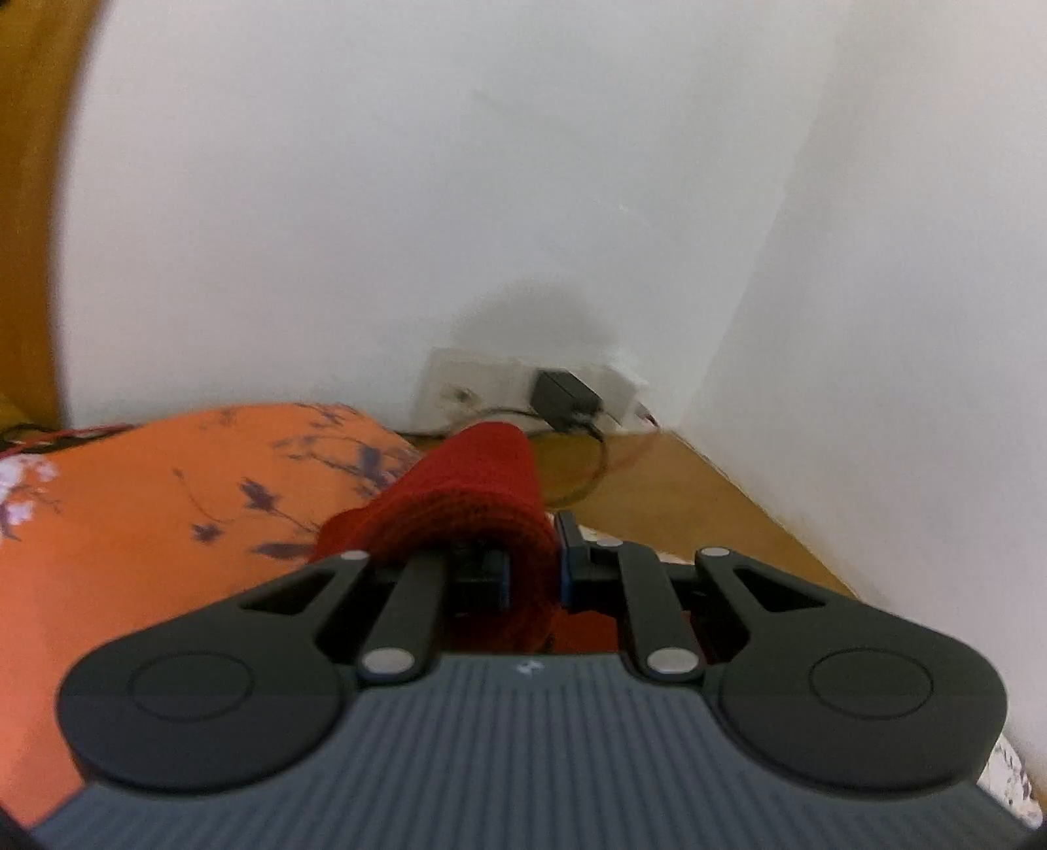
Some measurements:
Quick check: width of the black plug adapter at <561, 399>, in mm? 55 mm.
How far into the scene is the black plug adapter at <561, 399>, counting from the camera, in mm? 466 mm.
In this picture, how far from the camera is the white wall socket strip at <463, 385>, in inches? 18.1 in.
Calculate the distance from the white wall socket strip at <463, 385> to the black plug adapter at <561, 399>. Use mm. 95 mm.
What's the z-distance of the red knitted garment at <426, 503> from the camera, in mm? 97 mm.
